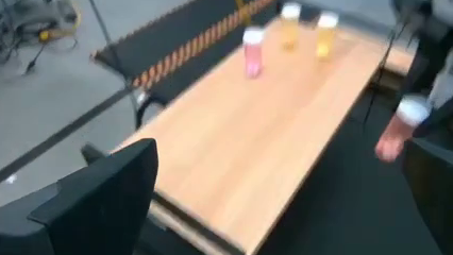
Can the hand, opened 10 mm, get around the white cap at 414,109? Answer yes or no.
no

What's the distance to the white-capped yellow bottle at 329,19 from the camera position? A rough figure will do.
~492 mm

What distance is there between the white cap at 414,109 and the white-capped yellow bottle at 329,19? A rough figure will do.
~231 mm

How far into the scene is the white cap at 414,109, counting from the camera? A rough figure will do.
~297 mm

